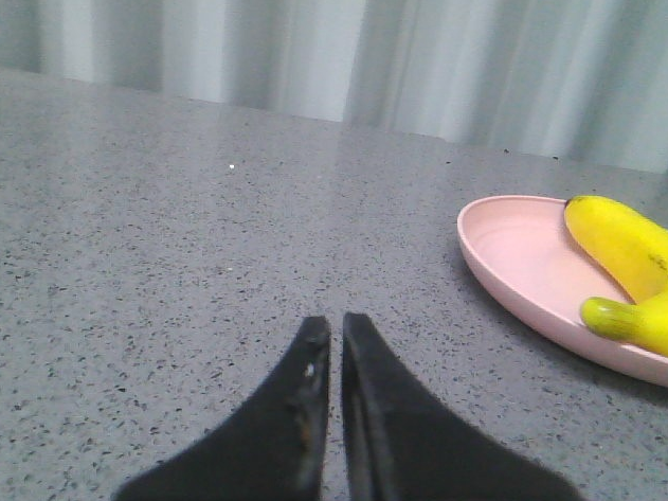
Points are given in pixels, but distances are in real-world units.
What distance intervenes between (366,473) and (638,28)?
70.0 centimetres

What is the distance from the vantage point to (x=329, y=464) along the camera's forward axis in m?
0.188

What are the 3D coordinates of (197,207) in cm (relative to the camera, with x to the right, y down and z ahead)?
(-9.2, -2.9, 35.0)

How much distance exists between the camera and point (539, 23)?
1.963 feet

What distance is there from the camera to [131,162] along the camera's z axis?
40.1cm

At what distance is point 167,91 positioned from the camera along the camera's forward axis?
626 millimetres

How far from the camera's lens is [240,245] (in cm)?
31.4

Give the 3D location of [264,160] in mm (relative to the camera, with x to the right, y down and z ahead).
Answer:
(-62, -79, 456)

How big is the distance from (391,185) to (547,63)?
30.6cm

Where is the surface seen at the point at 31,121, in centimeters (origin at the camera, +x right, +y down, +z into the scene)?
(-25.9, -11.1, 44.7)

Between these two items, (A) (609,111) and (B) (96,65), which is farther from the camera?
(A) (609,111)

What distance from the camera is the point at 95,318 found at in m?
0.233

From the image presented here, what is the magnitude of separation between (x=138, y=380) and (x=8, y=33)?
558 millimetres

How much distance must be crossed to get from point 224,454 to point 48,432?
147 mm

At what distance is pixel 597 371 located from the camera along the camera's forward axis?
0.260m

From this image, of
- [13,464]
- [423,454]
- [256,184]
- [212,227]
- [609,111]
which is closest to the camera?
[423,454]

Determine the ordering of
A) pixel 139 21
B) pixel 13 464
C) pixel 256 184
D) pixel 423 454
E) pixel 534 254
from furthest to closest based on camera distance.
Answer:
pixel 139 21
pixel 256 184
pixel 534 254
pixel 13 464
pixel 423 454

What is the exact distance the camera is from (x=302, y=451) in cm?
6.3

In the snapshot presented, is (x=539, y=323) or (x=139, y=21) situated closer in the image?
(x=539, y=323)

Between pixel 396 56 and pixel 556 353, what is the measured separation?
0.450 m

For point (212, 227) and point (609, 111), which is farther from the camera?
point (609, 111)

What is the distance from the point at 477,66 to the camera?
60.0cm

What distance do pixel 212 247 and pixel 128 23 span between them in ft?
1.336
